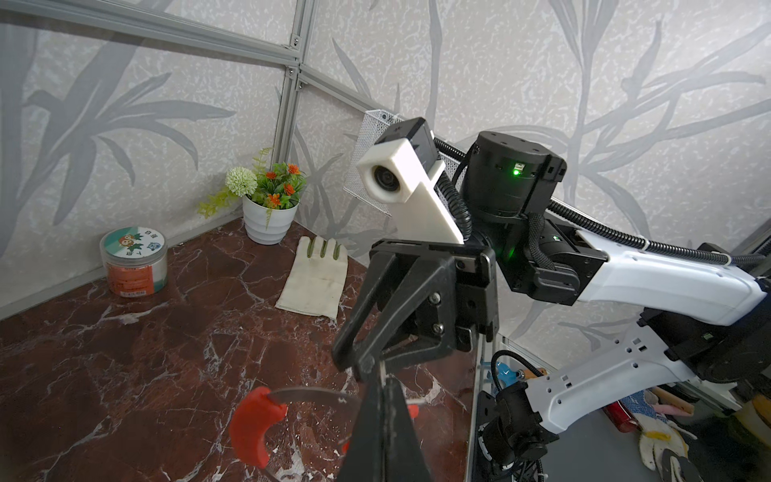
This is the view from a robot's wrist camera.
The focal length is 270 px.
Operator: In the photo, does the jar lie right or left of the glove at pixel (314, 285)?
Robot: left
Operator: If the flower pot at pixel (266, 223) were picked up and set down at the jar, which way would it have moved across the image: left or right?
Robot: left
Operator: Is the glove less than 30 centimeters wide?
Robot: yes
